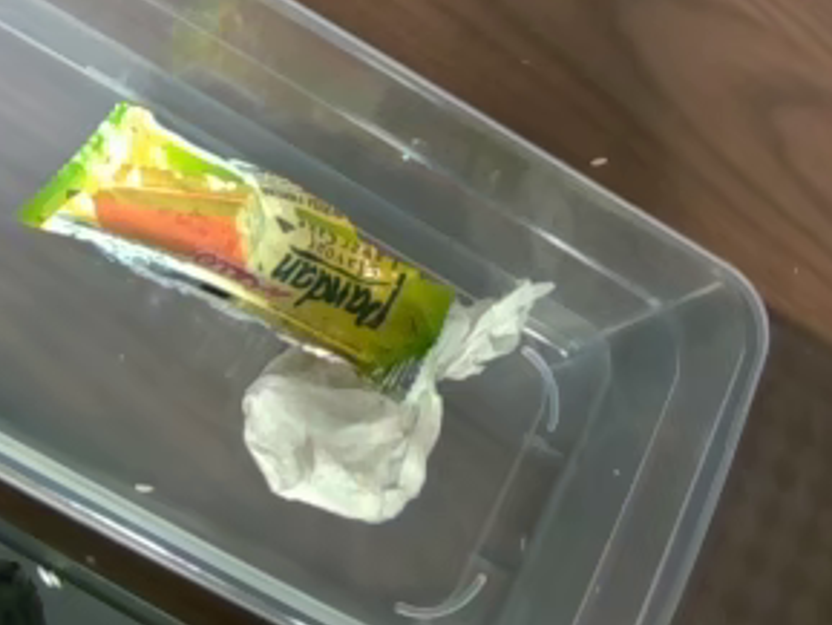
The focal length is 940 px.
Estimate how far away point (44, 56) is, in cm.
32.4
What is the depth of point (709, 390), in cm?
25.9
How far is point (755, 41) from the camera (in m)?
0.416
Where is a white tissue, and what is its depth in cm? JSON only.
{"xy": [344, 442], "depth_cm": 28.5}
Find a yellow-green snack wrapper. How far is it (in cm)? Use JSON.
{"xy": [202, 220], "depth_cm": 30.1}
